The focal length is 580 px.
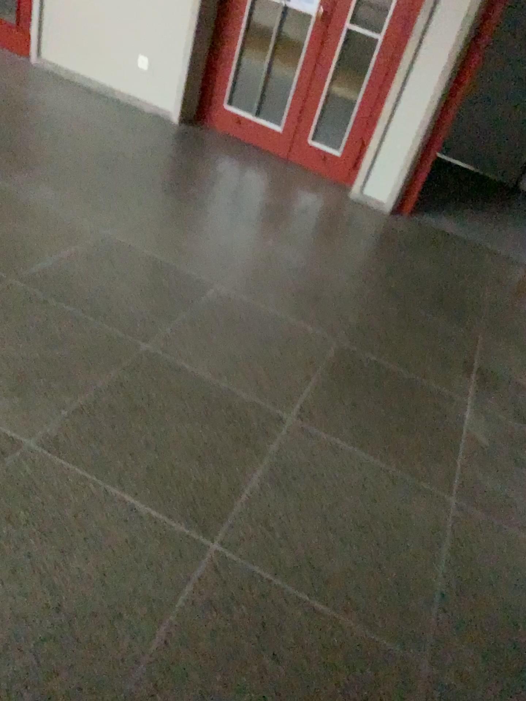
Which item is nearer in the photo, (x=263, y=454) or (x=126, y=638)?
(x=126, y=638)

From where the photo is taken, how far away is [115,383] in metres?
2.20

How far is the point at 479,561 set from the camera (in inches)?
77.9

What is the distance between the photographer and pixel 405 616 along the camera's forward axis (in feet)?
5.67

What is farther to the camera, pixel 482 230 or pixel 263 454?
pixel 482 230

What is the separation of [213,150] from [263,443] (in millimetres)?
3202

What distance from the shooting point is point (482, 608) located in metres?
1.82

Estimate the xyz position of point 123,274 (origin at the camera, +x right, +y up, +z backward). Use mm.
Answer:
(-679, 339, -2834)

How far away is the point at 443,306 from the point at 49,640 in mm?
2827

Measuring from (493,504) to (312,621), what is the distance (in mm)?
954

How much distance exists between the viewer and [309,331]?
2875 mm

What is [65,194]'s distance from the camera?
334 centimetres

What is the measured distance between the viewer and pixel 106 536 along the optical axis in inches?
65.9

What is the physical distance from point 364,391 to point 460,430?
17.6 inches

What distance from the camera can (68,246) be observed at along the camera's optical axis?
2896 mm

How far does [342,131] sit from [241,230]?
5.22 feet

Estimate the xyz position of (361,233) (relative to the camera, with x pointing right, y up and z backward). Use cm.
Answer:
(70, 78, -410)

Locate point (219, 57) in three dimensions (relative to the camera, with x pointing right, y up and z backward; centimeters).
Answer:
(-35, 236, -478)

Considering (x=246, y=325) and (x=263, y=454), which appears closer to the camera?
(x=263, y=454)

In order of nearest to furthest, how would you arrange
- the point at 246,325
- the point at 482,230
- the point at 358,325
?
the point at 246,325 < the point at 358,325 < the point at 482,230

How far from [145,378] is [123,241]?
1097 mm

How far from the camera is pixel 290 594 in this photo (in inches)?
66.1

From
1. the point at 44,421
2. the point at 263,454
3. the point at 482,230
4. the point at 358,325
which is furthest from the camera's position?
the point at 482,230
